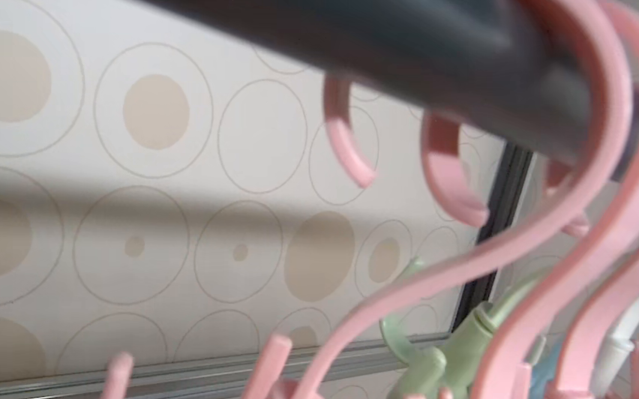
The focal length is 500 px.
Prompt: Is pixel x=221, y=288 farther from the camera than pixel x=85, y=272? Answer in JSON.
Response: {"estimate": true}

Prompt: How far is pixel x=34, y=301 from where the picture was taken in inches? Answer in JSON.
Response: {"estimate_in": 15.6}

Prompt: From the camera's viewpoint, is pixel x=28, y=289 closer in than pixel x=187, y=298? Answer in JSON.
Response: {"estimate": true}

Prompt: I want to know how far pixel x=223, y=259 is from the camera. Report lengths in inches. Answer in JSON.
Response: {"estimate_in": 19.8}

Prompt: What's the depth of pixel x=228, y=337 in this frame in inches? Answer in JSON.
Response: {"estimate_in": 20.9}

